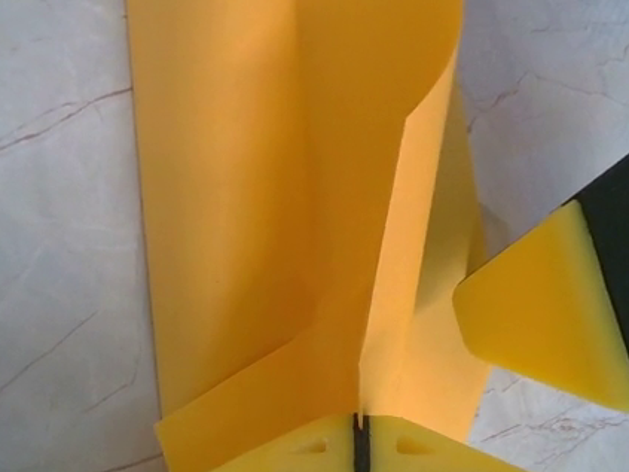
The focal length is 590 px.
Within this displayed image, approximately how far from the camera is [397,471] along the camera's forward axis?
7.1 cm

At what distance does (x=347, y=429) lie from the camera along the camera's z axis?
83 mm

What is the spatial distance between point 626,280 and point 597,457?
0.117 metres

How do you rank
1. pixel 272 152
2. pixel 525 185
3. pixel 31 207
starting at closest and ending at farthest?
pixel 31 207, pixel 272 152, pixel 525 185

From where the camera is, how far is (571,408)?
0.562 ft

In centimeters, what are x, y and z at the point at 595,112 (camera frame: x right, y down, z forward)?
(10.7, -4.7, 21.4)

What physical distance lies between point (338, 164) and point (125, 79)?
1.55 inches

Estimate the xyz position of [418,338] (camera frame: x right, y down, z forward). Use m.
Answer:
(0.024, 0.023, 0.131)

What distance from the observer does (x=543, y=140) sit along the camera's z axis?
0.184 meters

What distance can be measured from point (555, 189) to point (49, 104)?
0.498ft

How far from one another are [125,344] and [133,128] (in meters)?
0.034

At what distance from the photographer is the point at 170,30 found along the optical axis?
0.099m

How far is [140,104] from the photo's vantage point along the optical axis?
97mm

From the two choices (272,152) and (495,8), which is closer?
(272,152)

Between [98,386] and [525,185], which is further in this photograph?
[525,185]

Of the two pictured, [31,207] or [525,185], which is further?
[525,185]

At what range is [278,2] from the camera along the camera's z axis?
108mm

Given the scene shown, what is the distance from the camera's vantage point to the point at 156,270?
0.095m

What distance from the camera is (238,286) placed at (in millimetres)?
102

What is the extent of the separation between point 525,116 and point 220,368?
5.10 inches

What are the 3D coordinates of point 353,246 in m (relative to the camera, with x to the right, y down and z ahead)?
(0.007, 0.002, 0.108)

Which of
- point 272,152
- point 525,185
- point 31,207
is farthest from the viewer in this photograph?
point 525,185
